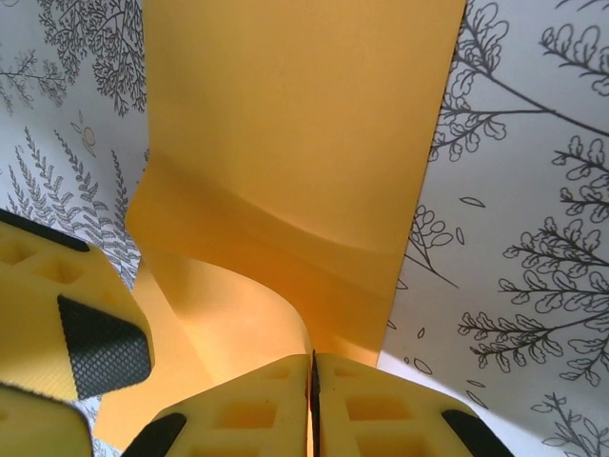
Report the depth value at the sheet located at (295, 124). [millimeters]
95 millimeters

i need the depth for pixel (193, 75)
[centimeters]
10.9 centimeters

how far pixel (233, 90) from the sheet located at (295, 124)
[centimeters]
2.2 centimeters

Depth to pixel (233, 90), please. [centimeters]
10.2 centimeters

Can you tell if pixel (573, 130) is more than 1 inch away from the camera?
Yes

